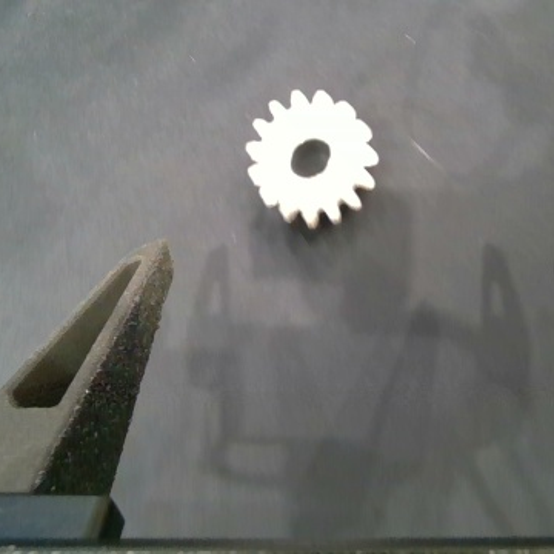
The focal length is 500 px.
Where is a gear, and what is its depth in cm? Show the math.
Pixel: (313, 154)
Edge pixels: (258, 188), (368, 126)
Apparent size = √((368 − 258)² + (188 − 126)²) = 126 px
Physical size ≈ 4.1 cm
Distance = focal length × physical size / apparent size = 500 × 4.1 / 126 = 16.3 cm
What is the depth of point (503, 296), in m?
0.19
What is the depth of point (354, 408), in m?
0.20
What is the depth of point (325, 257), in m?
0.19
